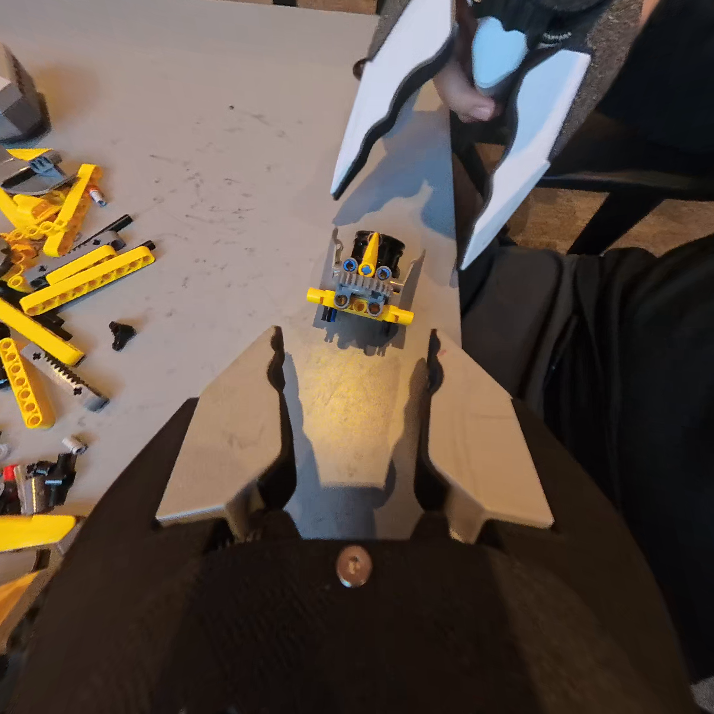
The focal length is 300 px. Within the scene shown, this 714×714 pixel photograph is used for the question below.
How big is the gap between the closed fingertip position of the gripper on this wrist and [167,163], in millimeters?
193

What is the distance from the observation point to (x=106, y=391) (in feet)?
0.544

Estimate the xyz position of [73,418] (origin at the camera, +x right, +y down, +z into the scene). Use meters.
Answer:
(-0.152, 0.033, 0.161)

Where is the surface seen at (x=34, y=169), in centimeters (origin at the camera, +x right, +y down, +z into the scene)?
(-21.1, -12.3, 19.6)

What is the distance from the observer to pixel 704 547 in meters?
0.166

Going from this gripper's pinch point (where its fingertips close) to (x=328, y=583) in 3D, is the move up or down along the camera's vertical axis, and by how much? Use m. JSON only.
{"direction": "down", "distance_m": 0.051}

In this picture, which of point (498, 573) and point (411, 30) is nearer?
point (498, 573)

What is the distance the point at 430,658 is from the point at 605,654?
0.081 ft

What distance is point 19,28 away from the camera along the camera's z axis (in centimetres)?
24.6

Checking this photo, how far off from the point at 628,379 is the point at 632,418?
0.027m

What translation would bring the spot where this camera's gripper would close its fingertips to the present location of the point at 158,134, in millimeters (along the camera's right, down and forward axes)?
(-146, -149, 69)

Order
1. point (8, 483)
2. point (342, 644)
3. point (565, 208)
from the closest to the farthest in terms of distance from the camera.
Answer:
1. point (342, 644)
2. point (8, 483)
3. point (565, 208)

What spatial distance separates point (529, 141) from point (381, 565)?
18.8cm

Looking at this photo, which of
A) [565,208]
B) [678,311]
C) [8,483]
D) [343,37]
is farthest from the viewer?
[565,208]

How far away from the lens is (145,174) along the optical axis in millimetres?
210

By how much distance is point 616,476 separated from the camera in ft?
0.674

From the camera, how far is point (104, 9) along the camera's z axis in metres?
0.258

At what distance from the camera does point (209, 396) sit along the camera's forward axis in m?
0.090

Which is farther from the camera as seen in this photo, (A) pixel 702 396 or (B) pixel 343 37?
(B) pixel 343 37

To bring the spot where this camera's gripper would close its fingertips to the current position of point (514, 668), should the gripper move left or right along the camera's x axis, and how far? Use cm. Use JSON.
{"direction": "right", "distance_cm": 2.1}

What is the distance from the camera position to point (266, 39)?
0.257 metres

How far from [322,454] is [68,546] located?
0.123 meters

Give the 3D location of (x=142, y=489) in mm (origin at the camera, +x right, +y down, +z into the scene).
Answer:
(-47, 29, 65)

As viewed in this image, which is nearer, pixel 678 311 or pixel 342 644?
pixel 342 644

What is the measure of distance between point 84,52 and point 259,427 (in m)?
0.364

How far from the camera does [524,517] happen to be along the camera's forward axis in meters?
0.061

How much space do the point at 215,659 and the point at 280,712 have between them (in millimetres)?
11
